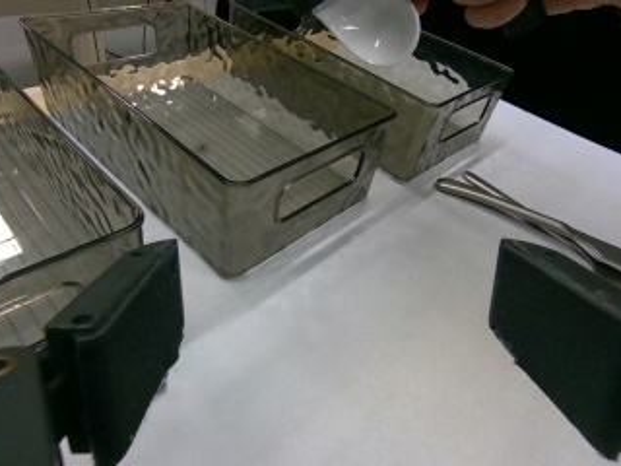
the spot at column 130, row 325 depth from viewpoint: 2.8 in.
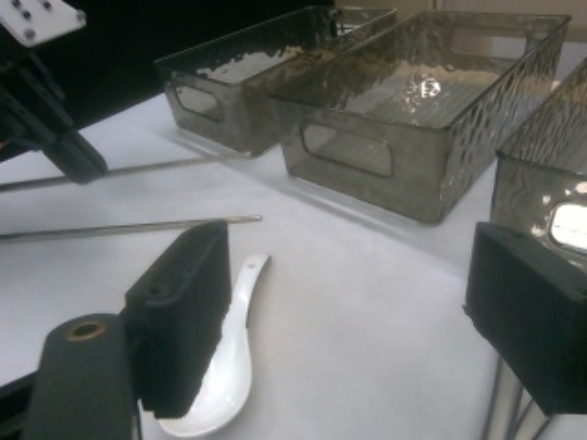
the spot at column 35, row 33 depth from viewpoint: 10.6 in.
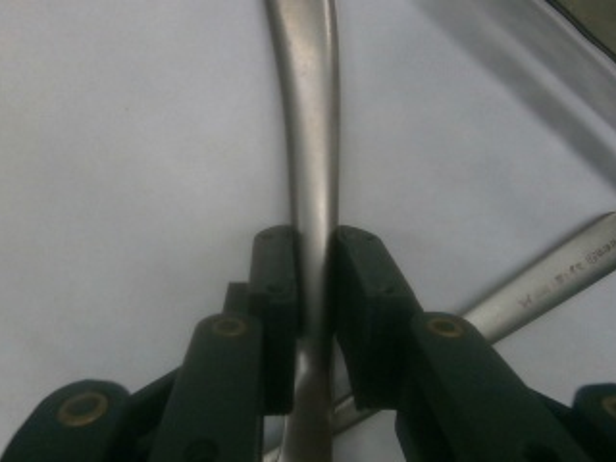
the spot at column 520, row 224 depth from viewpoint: 4.6 in.
